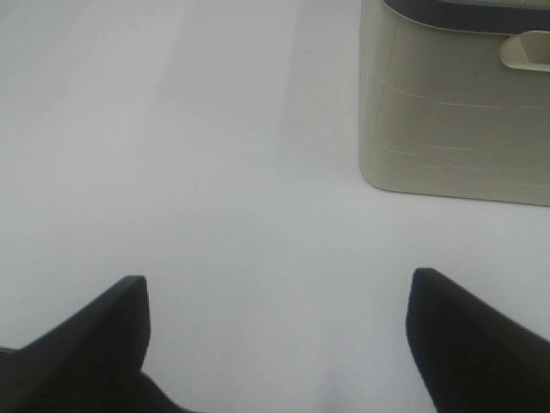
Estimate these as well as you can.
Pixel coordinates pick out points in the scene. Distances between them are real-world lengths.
Length of the straight line joining the spot at (408, 371) and the spot at (49, 303)?
Answer: 0.293 m
depth of the spot at (1, 248)
Answer: 0.389 m
how far is the spot at (75, 277) from the spot at (377, 196) in real life
Answer: 0.288 m
What's the distance to the spot at (408, 371) from the camera position?
Answer: 0.329 m
how far is it the spot at (255, 29) to the spot at (1, 248)
Answer: 0.407 m
What distance is the spot at (377, 196) from the camera at?
Answer: 0.427 m
